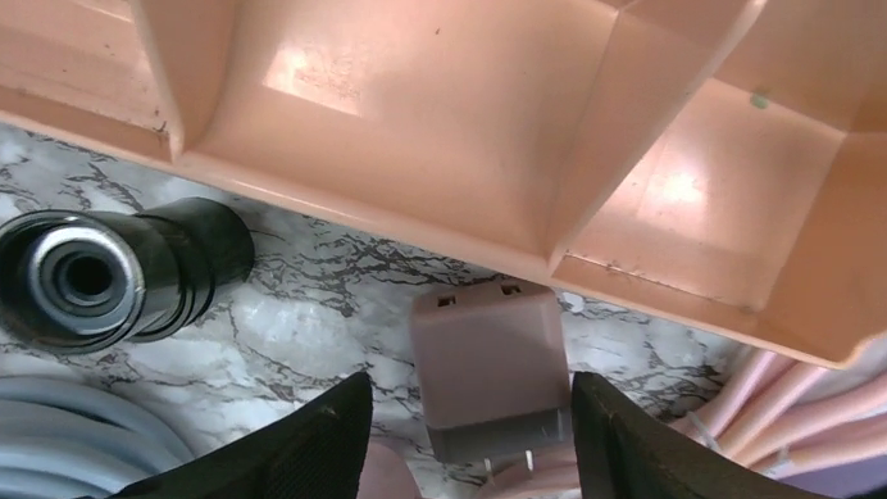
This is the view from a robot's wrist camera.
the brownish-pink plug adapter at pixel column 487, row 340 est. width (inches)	1.5
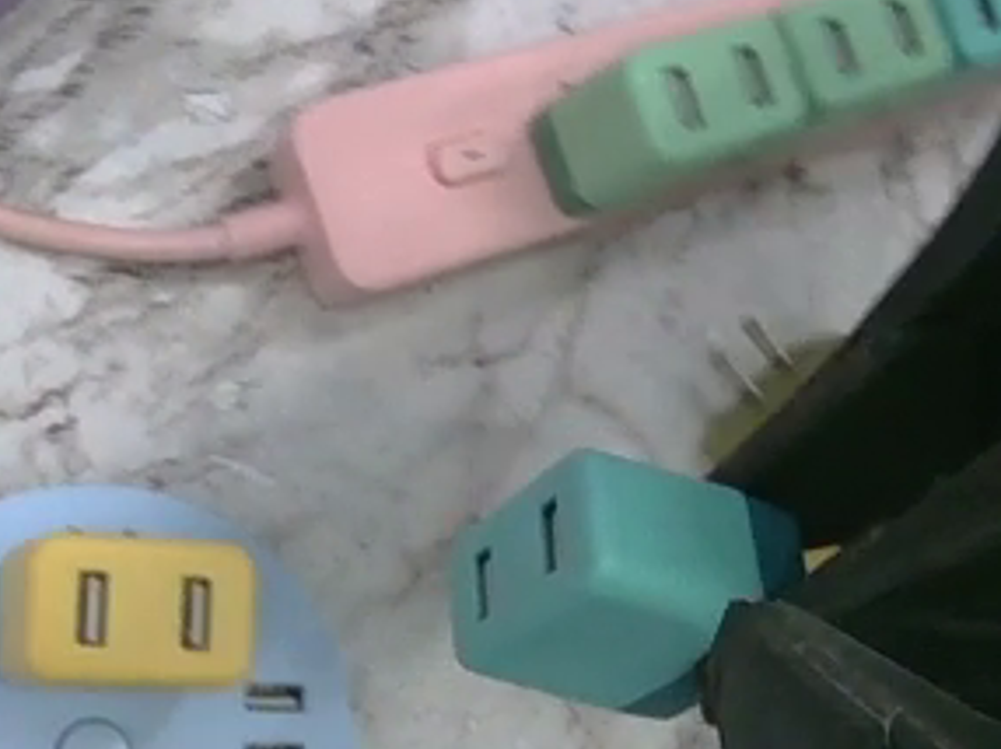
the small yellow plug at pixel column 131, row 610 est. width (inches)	1.0
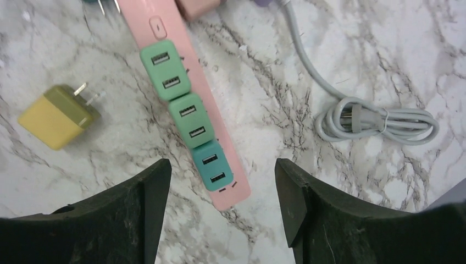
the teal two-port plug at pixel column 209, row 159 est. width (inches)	1.0
